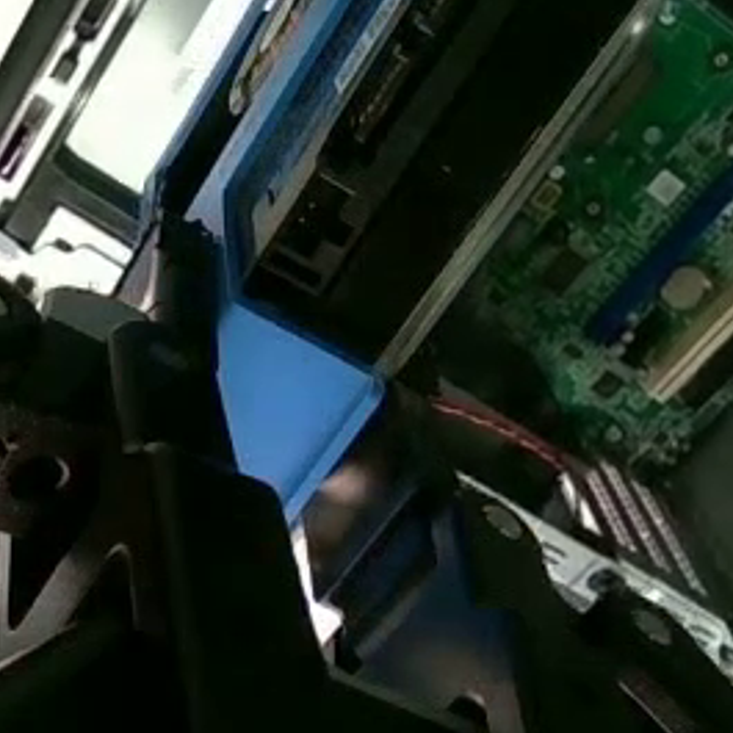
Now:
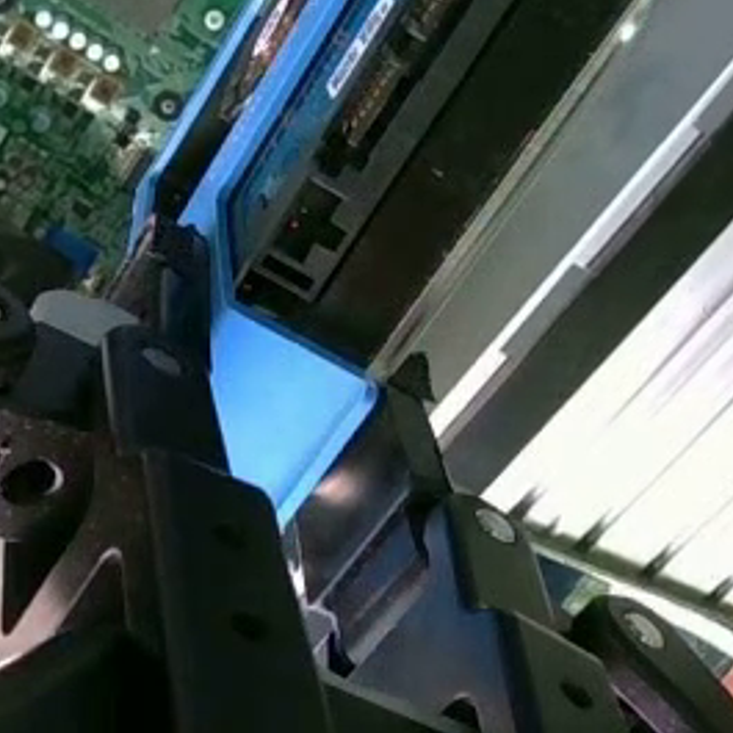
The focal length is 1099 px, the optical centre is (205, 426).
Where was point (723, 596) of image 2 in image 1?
out of view
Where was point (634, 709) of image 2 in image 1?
on the gripper
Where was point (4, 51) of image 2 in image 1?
hidden
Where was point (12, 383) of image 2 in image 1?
on the gripper
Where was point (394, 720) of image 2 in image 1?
on the gripper
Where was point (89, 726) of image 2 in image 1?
on the gripper
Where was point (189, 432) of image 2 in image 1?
on the gripper
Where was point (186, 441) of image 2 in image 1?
on the gripper
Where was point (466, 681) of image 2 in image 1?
on the gripper
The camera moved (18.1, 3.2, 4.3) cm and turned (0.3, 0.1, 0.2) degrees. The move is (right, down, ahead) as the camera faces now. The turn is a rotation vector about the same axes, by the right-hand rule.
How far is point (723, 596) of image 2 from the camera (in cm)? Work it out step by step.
Same point in image 1: out of view, so can't triangulate
Estimated depth ≈ 56.4 cm
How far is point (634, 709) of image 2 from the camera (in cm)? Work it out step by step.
Same point in image 1: it moves with the camera, so can't triangulate
Estimated depth ≈ 11.2 cm
